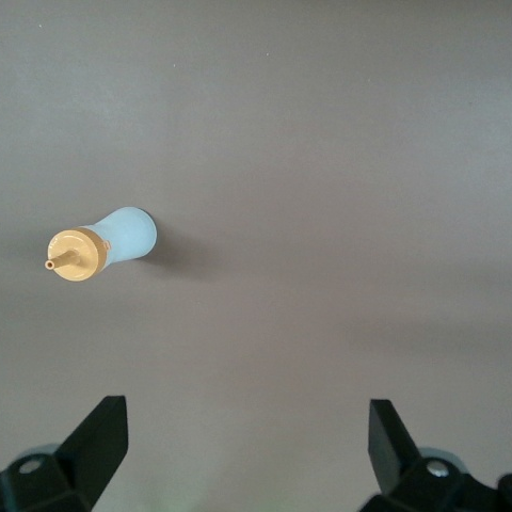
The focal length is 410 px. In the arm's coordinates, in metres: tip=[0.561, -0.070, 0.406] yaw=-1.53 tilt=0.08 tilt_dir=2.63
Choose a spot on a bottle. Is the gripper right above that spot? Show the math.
Bottle: pixel (80, 251)
Where the gripper would land: (281, 245)
Error right in the image ≈ -0.195 m
Error up in the image ≈ 0.022 m
Image right, in the arm's axes = (cos(yaw), sin(yaw)) = (cos(-1.53), sin(-1.53)) = (0.041, -0.999)
Image up, in the arm's axes = (-sin(yaw), cos(yaw)) = (0.999, 0.041)
Move = error right × image right + error up × image up = -0.195 × (0.041, -0.999) + 0.022 × (0.999, 0.041) = (0.014, 0.196) m
New position = tip + move = (0.561, -0.070) + (0.014, 0.196) = (0.575, 0.126) m
Length of the move = √(0.014² + 0.196²) = 0.196 m
Lined up (within 0.02 m)? 0.196 ≥ 0.02, so no
